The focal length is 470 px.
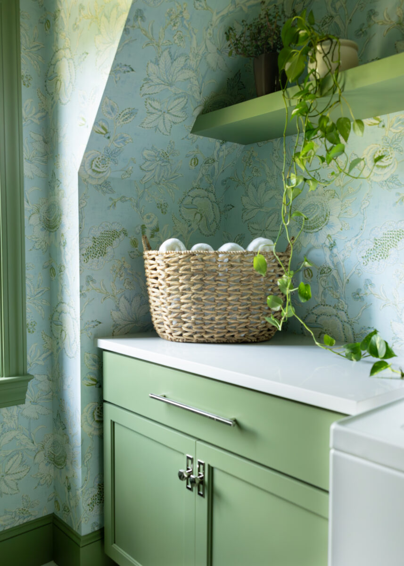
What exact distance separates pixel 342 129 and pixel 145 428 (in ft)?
3.13

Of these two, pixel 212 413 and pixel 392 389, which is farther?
pixel 212 413

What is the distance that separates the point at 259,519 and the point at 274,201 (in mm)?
1015

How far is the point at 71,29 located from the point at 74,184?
19.3 inches

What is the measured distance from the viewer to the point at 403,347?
4.28 ft

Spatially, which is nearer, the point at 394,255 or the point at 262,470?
the point at 262,470

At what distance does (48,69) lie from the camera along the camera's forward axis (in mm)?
1628

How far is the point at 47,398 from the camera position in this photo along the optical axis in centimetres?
171

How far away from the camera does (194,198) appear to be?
1781 mm

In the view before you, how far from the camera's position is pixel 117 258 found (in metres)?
1.61

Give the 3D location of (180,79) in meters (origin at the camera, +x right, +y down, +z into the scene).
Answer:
(-0.07, -0.63, 1.46)

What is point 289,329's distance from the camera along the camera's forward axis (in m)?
1.64

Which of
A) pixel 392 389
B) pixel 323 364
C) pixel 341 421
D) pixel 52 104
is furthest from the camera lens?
pixel 52 104

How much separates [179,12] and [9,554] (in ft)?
5.99

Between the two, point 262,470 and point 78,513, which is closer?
point 262,470

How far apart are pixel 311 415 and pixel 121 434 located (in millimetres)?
759

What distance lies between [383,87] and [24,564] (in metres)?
1.87

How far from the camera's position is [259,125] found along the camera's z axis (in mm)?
1476

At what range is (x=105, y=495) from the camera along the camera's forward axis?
5.12 feet

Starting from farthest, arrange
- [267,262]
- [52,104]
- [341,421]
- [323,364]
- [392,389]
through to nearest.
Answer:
[52,104], [267,262], [323,364], [392,389], [341,421]

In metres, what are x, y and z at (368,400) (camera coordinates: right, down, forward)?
(0.30, 0.21, 0.86)

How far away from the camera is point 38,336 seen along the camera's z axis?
1.67 meters

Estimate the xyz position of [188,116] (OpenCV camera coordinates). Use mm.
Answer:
(-43, -548, 1561)
